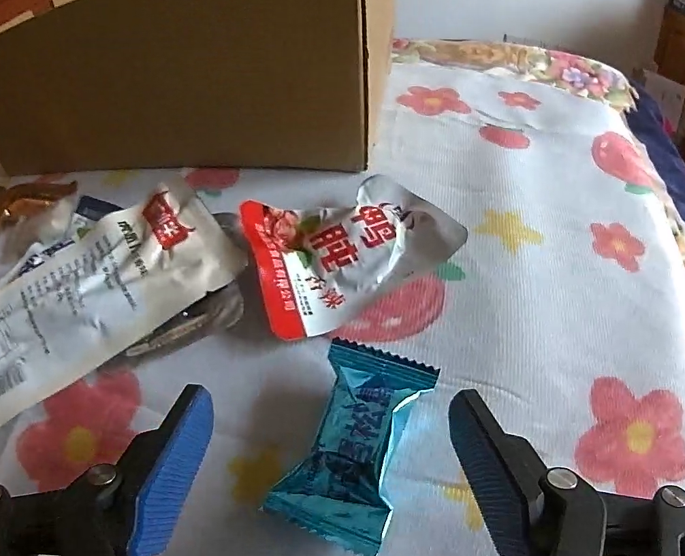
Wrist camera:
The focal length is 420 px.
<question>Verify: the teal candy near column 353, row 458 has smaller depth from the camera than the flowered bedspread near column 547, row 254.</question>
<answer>yep</answer>
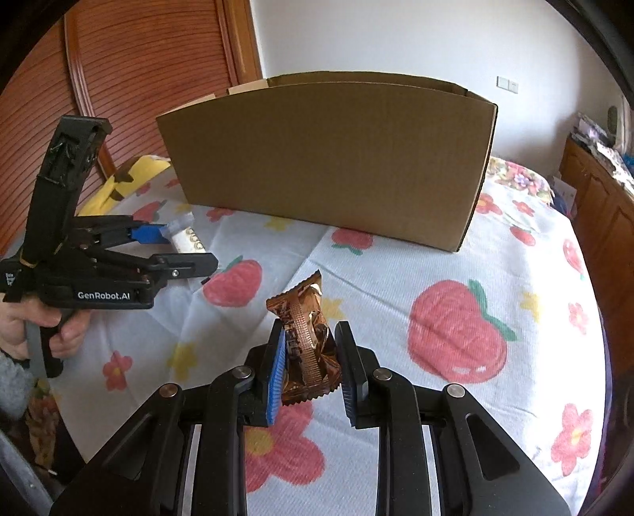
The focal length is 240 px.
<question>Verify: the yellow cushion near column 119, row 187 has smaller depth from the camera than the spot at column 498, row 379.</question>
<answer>nope</answer>
